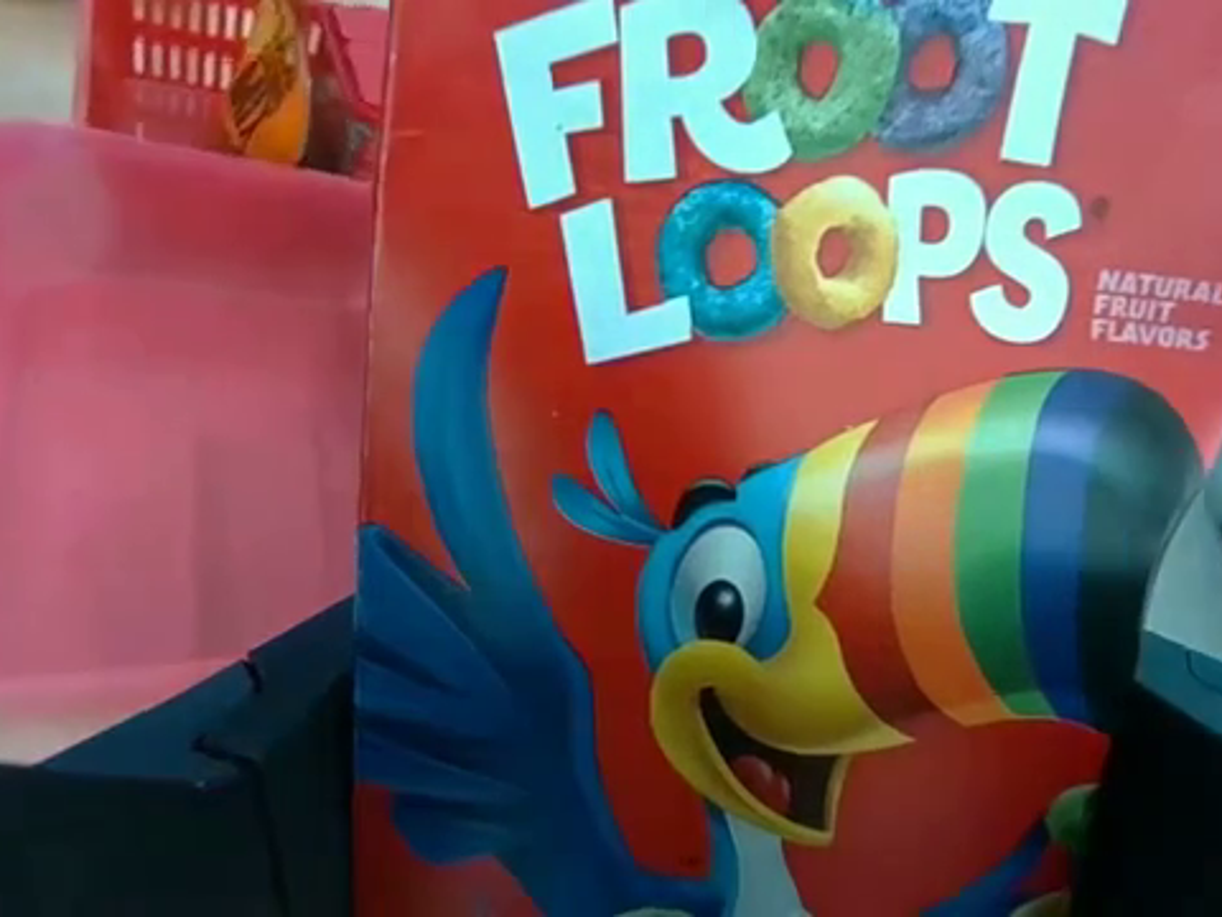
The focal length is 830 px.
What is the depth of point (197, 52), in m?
0.367
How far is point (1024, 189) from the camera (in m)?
0.058
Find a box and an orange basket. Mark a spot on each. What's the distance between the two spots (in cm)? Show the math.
Box: pixel (833, 255), depth ≈ 6.0 cm
Orange basket: pixel (161, 47), depth ≈ 36.1 cm
Difference in the image plane ≈ 27.5 cm
Depth difference = 36.1 - 6.0 = 30.1 cm
Total distance = √(difference in the image plane² + depth difference²) = √(27.5² + 30.1²) = 40.8 cm
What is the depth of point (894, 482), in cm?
6.0
